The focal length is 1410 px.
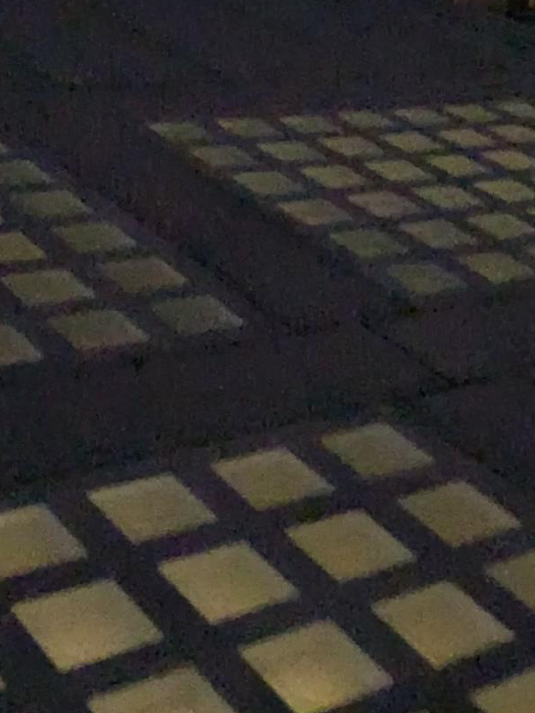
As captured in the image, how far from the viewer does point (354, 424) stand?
9.89ft

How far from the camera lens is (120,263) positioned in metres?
3.66

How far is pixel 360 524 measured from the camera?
266 cm

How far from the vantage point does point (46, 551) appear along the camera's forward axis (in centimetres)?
248

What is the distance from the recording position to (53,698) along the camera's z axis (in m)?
2.14

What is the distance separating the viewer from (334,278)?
12.3 feet

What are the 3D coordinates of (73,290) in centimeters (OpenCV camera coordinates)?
(-47, -16, 348)

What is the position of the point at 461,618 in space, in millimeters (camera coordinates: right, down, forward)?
(334, 452, 2420)

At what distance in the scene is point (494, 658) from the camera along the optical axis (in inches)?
91.6

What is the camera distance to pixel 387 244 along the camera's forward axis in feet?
13.2

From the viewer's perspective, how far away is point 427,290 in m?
3.74
